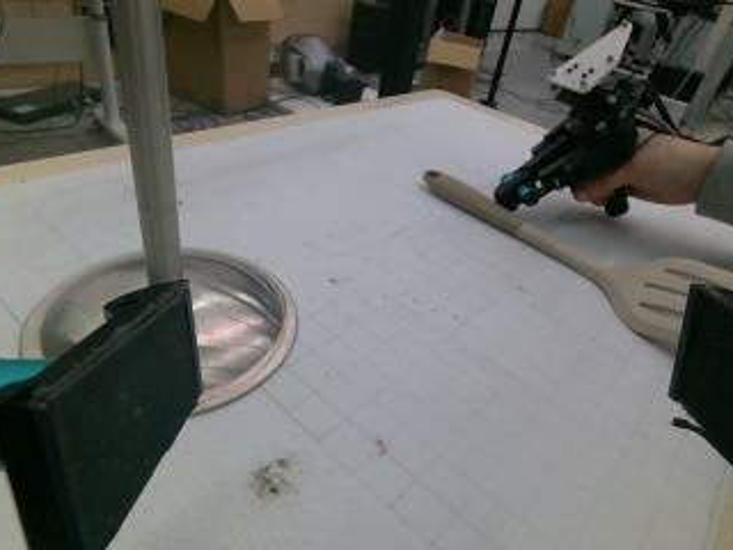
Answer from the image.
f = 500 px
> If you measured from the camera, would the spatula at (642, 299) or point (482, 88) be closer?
The spatula at (642, 299), it seems.
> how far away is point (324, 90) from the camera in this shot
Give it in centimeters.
Roughly 237.2 cm from the viewpoint.
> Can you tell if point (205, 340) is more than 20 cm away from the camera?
yes
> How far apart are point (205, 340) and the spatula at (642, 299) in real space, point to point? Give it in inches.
approx 12.9 in
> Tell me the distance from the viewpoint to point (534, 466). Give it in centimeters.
Close to 25.1 cm.
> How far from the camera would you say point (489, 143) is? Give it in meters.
0.654 m from the camera.
